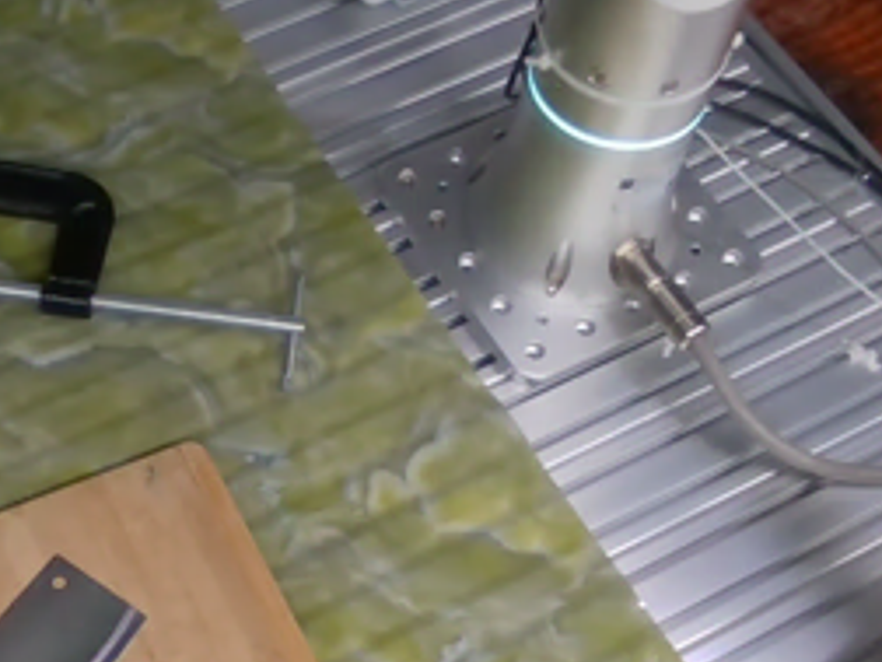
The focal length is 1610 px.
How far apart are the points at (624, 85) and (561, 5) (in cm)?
6.5
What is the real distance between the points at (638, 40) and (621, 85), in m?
0.040
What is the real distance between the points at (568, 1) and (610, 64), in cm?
4.7
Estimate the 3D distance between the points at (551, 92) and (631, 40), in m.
0.085
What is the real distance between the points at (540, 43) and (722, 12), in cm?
12.6
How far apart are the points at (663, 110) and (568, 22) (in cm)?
8.7
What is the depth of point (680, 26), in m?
0.984
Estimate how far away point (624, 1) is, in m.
0.977
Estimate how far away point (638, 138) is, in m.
1.074
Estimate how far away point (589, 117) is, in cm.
106.4
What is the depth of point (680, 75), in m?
1.025
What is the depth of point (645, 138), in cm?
107.4
